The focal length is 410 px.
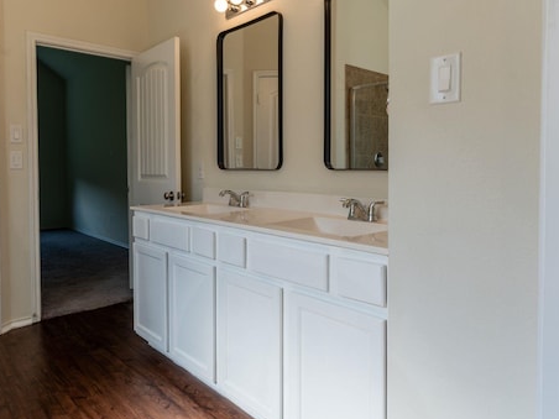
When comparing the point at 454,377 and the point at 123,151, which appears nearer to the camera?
the point at 454,377

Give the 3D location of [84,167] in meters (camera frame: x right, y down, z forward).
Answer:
(-3.02, -0.66, 6.26)

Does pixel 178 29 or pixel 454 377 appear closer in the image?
pixel 454 377

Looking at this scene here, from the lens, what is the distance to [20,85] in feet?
8.87

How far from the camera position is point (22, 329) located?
2800 millimetres

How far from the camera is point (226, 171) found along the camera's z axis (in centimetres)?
267

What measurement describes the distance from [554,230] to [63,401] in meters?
2.08

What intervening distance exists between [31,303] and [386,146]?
2.63 metres

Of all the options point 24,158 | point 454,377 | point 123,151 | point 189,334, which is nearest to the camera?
point 454,377

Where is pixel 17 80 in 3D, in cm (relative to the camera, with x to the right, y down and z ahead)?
(-178, -88, 269)

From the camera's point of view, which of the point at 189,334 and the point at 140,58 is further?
the point at 140,58

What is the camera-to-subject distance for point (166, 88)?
2813 mm

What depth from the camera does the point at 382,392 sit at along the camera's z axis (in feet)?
4.18

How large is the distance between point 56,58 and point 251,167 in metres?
5.12

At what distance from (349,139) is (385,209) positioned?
38 centimetres

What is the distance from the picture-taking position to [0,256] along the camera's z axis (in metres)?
2.68

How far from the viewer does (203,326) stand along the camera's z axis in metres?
2.03

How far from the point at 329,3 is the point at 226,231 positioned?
1201mm

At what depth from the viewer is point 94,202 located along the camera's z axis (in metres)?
6.10

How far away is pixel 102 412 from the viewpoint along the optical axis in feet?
6.09

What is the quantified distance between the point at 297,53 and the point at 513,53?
1416 mm

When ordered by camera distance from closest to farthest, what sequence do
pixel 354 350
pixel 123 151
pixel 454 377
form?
1. pixel 454 377
2. pixel 354 350
3. pixel 123 151

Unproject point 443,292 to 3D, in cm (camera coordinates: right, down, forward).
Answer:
(39, 20, 101)
